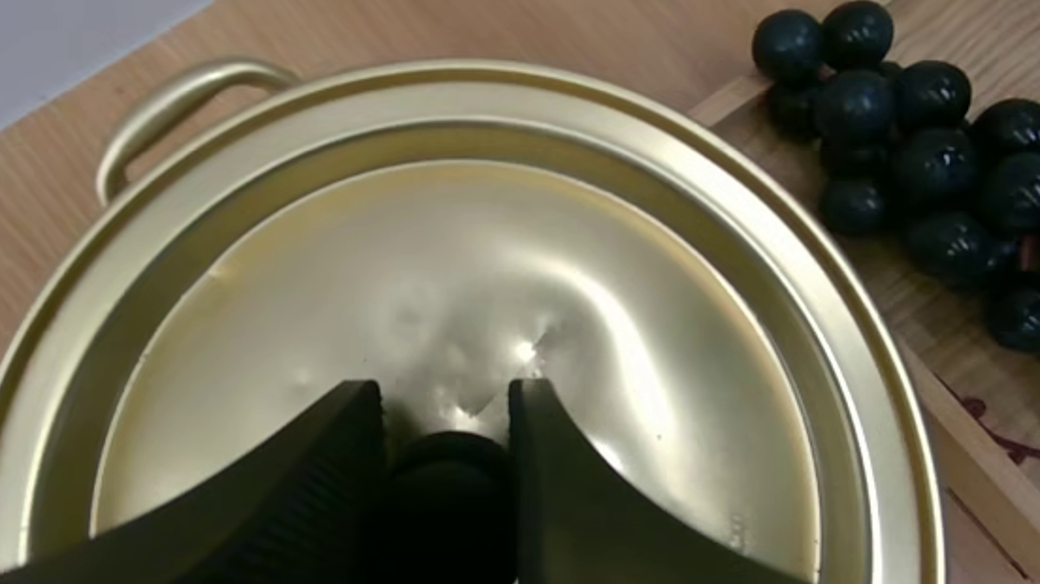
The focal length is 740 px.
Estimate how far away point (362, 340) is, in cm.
15.0
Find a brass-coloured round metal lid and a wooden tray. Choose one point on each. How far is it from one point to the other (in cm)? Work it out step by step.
Brass-coloured round metal lid: at (434, 230), depth ≈ 15.3 cm
Wooden tray: at (1012, 0), depth ≈ 24.9 cm
Gap across the image ≈ 20.2 cm
Depth gap = 24.9 − 15.3 = 9.6 cm
Total distance = √(gap across the image² + depth gap²) = √(20.2² + 9.6²) = 22.4 cm
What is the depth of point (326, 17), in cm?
26.6
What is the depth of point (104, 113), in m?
0.256
